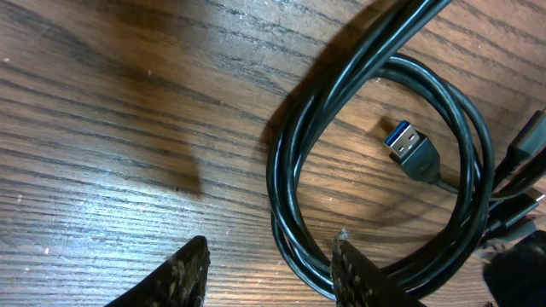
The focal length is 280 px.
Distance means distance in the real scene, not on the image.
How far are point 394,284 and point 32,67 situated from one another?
0.110 metres

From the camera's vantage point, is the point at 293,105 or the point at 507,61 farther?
the point at 507,61

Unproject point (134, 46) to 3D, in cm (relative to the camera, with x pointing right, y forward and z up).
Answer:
(-4.1, 8.1, 3.2)

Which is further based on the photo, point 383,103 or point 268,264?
point 268,264

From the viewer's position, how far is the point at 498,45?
121mm

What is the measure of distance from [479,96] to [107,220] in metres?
0.170

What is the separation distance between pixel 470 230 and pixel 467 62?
7.5cm

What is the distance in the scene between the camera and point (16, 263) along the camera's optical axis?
0.321 feet

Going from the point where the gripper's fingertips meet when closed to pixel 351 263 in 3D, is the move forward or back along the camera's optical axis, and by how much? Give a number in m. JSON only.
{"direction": "back", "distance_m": 0.021}

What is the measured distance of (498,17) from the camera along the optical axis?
0.376 feet

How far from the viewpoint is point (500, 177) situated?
146 mm

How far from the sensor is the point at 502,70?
0.419 ft

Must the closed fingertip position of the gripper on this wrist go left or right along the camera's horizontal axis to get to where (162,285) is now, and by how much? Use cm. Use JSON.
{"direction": "left", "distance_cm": 2.4}

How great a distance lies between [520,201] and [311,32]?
167 mm

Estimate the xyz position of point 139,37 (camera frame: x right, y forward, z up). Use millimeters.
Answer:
(-39, 80, 34)

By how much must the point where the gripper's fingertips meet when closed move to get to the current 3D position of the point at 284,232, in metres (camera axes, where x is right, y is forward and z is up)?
(0.005, 0.014, 0.003)

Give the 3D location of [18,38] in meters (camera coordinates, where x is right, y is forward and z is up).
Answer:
(-0.067, 0.072, 0.030)

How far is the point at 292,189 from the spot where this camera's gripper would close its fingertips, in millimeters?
23

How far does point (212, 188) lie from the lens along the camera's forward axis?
0.357 ft

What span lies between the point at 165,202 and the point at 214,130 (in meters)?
0.034

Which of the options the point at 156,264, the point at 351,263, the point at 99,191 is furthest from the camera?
the point at 156,264

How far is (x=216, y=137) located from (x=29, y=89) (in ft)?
0.180

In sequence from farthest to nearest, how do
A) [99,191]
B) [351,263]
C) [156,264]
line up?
1. [156,264]
2. [99,191]
3. [351,263]

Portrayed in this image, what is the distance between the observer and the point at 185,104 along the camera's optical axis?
0.092 m

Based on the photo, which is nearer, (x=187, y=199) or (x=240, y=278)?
(x=187, y=199)

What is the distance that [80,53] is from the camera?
0.078 m

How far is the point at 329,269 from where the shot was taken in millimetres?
119
